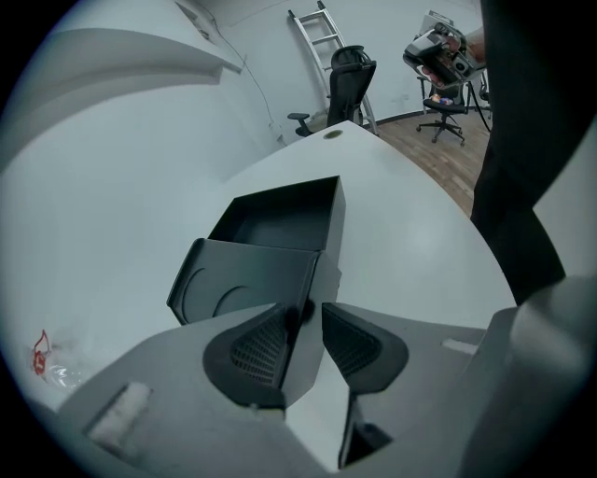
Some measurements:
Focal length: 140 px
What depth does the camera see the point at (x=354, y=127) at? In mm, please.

Roughly 368 millimetres

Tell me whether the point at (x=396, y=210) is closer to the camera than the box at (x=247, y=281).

No

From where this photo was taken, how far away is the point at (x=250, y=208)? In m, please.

Roughly 0.290 metres

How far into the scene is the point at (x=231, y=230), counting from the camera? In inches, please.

Roughly 10.8 inches

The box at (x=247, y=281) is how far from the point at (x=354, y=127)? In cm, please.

Roughly 51.3 centimetres

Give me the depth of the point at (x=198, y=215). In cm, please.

Roughly 40.0 centimetres

